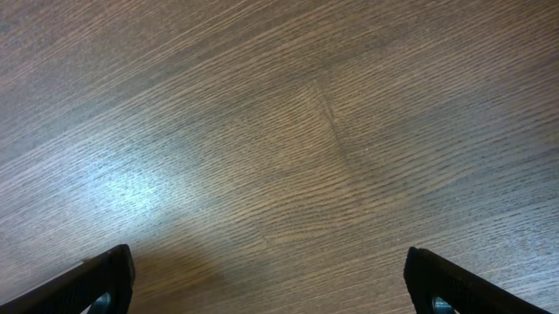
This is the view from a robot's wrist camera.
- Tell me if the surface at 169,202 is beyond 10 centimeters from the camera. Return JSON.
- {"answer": true}
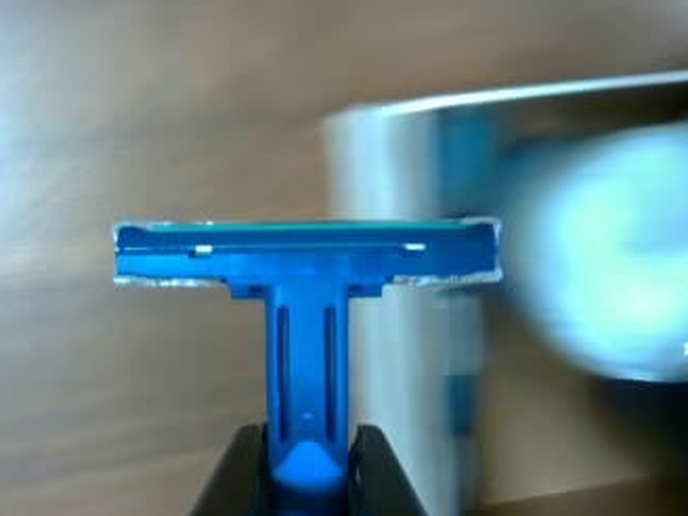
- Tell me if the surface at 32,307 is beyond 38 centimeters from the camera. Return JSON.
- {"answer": false}
